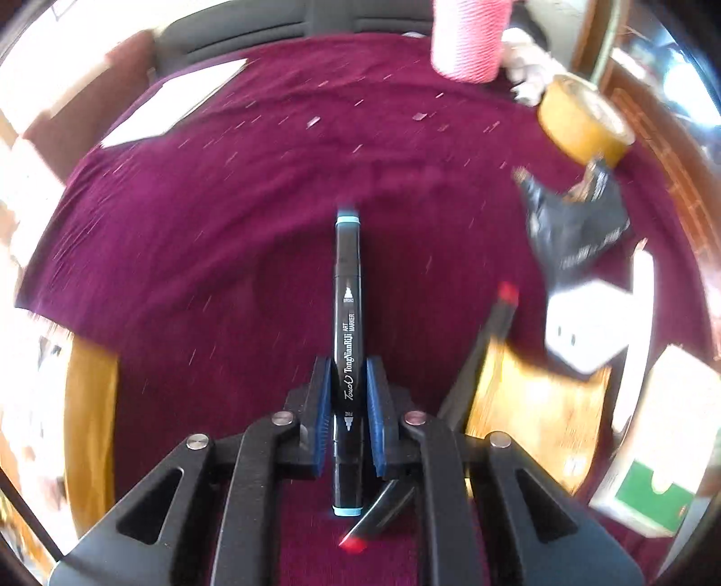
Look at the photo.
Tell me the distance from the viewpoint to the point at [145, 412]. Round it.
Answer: Close to 12 cm.
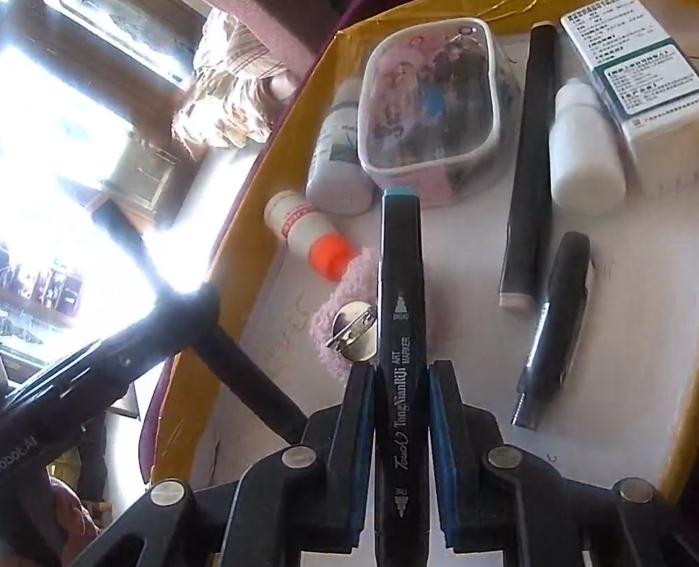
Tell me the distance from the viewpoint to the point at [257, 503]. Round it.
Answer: Close to 7 cm.
